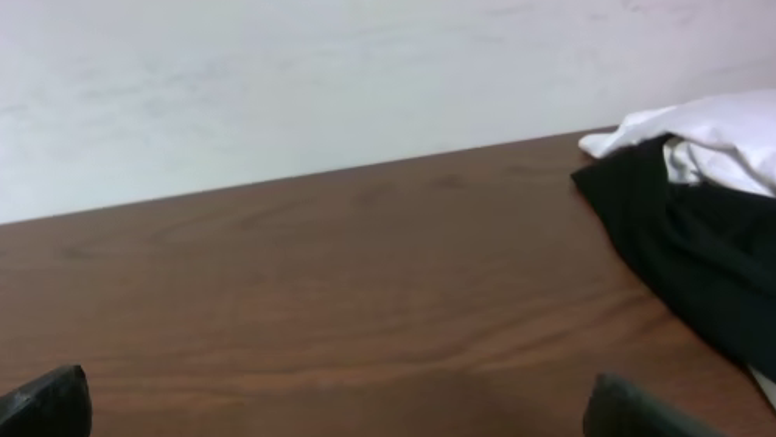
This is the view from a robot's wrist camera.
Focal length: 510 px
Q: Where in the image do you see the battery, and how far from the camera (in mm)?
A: Battery not visible.
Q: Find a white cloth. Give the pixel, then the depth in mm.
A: [762, 137], 339 mm
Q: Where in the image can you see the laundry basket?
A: Can't see any laundry basket.
